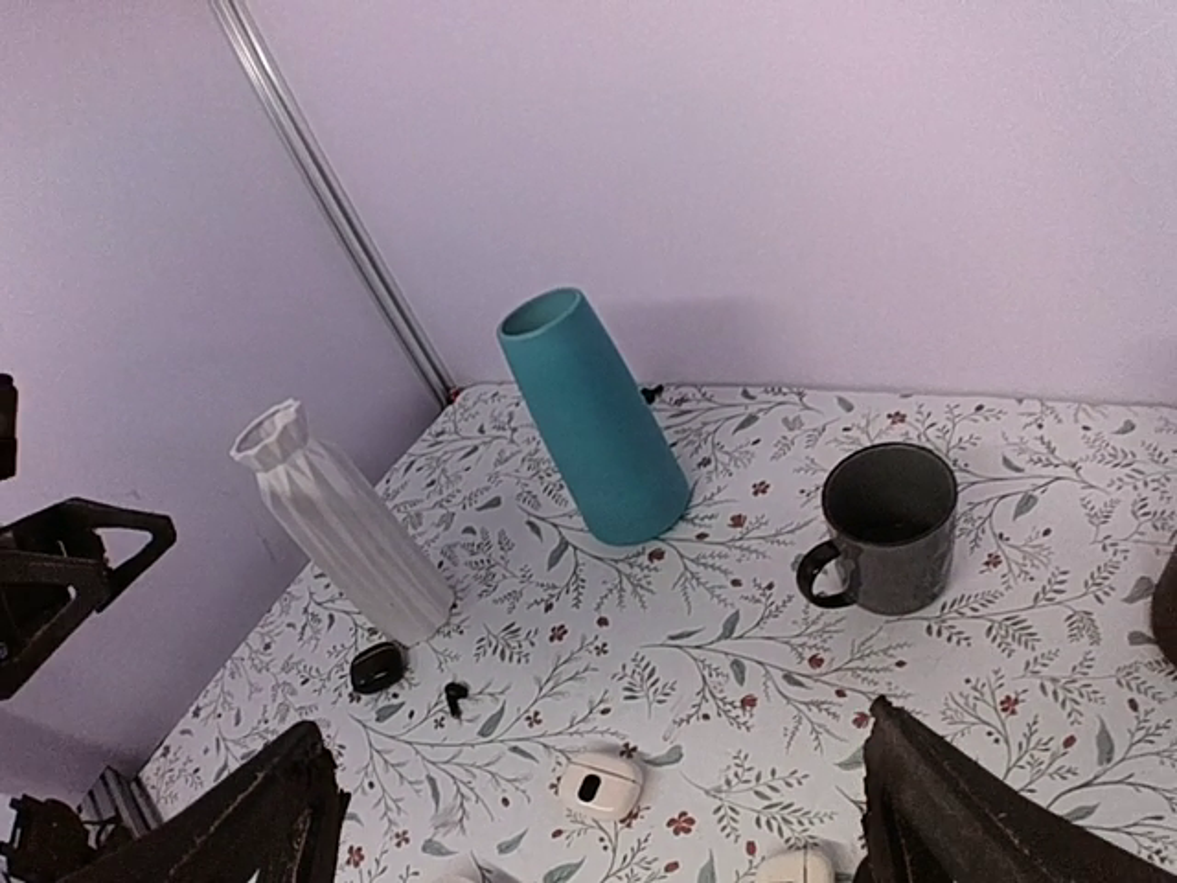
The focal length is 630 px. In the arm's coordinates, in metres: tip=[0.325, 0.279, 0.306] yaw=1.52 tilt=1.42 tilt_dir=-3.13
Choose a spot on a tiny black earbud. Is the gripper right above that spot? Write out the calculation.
Tiny black earbud: pixel (455, 696)
Spot straight below the gripper: below the image
Offset right in the image ≈ -0.233 m
Offset up in the image ≈ 0.224 m
Image right, in the arm's axes = (cos(yaw), sin(yaw)) = (cos(1.52), sin(1.52)) = (0.051, 0.999)
Image up, in the arm's axes = (-sin(yaw), cos(yaw)) = (-0.999, 0.051)
Move = offset right * image right + offset up * image up = -0.233 * (0.051, 0.999) + 0.224 * (-0.999, 0.051) = (-0.236, -0.221) m
Goal = tip + move = (0.325, 0.279) + (-0.236, -0.221) = (0.089, 0.058) m
Length of the move = sqrt((-0.236)^2 + (-0.221)^2) = 0.323 m
Lined up (within 0.02 m)? 0.323 >= 0.02, so no
